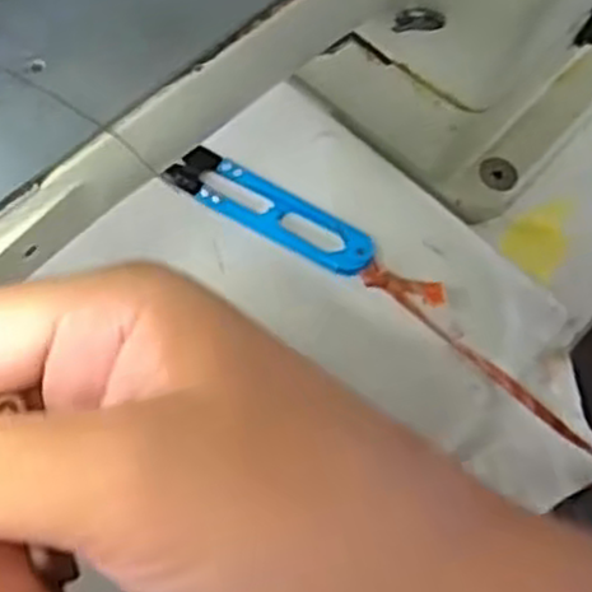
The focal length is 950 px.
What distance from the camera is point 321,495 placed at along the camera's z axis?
17.6cm

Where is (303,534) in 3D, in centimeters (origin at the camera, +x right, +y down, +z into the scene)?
(0.1, 4.2, 17.5)

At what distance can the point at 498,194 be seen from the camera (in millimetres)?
405

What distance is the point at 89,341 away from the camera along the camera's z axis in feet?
0.63

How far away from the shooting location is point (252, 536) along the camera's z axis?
17.1cm

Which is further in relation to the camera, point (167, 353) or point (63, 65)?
point (63, 65)

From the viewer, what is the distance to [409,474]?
190mm

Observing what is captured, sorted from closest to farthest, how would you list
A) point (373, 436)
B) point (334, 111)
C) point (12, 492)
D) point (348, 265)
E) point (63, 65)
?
point (12, 492) → point (373, 436) → point (63, 65) → point (348, 265) → point (334, 111)

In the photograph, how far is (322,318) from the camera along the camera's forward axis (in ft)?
1.16

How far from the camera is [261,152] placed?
37.5 cm

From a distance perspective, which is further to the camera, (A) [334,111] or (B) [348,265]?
(A) [334,111]

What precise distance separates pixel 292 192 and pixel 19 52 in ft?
0.53

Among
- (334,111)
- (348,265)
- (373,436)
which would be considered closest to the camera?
(373,436)

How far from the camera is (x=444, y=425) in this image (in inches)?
13.79

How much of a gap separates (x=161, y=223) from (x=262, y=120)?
2.41 inches

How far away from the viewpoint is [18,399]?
7.91 inches

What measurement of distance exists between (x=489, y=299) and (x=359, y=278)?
4.8cm

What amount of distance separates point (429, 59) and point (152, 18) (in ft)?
0.46

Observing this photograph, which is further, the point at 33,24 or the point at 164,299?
the point at 33,24

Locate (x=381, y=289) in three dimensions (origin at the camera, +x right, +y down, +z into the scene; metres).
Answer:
(0.030, -0.003, 0.353)

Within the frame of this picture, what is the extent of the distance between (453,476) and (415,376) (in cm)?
15.0

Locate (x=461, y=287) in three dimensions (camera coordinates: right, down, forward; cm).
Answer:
(6.0, -0.4, 36.1)

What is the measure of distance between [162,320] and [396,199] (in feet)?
0.66
